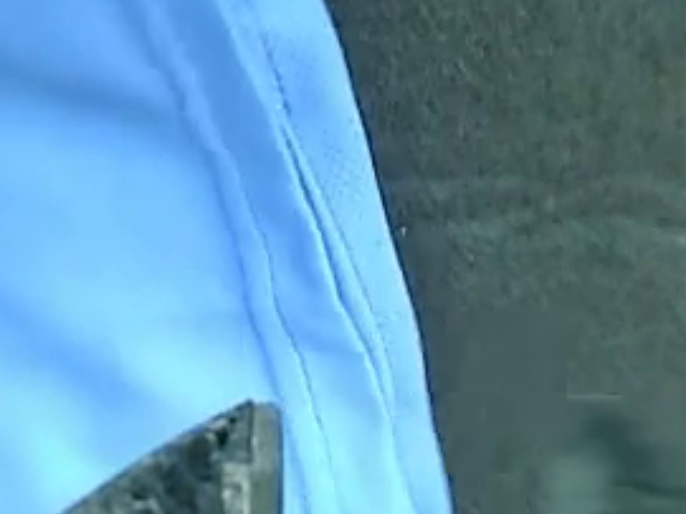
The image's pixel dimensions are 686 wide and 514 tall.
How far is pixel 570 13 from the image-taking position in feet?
0.666

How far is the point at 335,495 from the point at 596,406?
0.053 m

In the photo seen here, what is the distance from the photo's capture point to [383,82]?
207 millimetres

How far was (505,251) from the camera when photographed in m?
0.210

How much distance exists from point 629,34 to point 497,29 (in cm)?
2.3

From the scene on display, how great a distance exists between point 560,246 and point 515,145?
20 mm

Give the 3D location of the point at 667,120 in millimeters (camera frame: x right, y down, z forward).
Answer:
(57, -24, 204)

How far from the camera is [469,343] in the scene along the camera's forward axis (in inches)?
8.39

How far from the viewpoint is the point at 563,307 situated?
21.1 cm

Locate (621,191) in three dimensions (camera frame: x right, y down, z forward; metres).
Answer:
(0.050, -0.012, 0.207)

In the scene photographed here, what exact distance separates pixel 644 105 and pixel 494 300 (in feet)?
0.142

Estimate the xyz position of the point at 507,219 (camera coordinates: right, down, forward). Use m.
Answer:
(0.030, -0.007, 0.209)

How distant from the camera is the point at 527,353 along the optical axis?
0.212 meters

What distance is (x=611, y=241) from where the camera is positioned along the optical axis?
208 millimetres

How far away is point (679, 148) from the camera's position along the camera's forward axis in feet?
0.673

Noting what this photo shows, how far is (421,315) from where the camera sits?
21.3 centimetres
